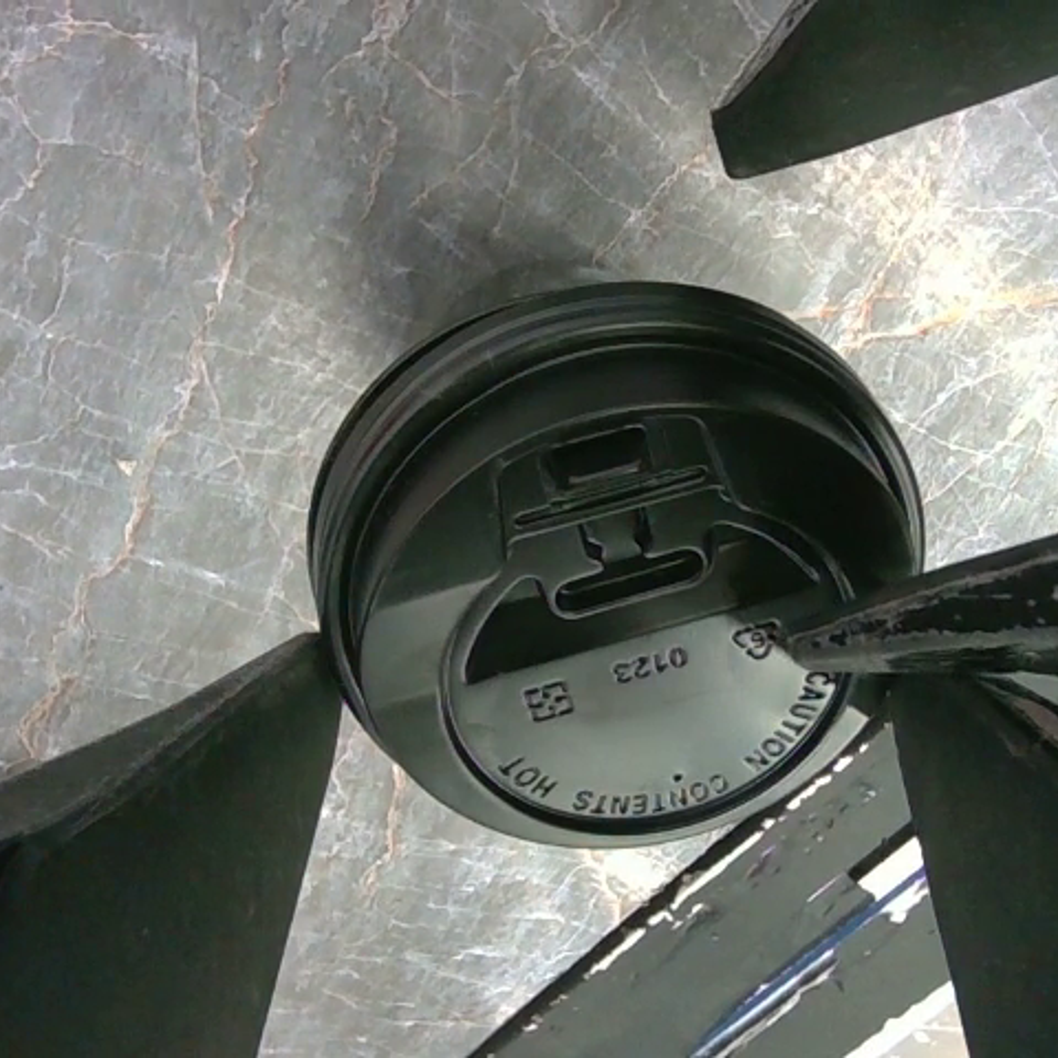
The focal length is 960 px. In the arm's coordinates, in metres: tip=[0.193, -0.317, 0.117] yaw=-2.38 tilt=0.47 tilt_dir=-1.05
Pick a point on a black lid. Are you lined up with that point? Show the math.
Black lid: at (618, 483)
Spot straight below the gripper: (610, 650)
Error right in the picture ≈ -0.001 m
Error up in the picture ≈ 0.035 m
Picture right, in the arm's axes = (cos(yaw), sin(yaw)) = (cos(-2.38), sin(-2.38)) = (-0.724, -0.690)
Picture up, in the arm's axes = (-sin(yaw), cos(yaw)) = (0.690, -0.724)
Move = error right × picture right + error up × picture up = -0.001 × (-0.724, -0.690) + 0.035 × (0.690, -0.724) = (0.025, -0.025) m
New position = tip + move = (0.193, -0.317) + (0.025, -0.025) = (0.218, -0.342) m
Distance to move = √(0.025² + (-0.025)²) = 0.035 m
Lined up (within 0.02 m)? 0.035 ≥ 0.02, so no
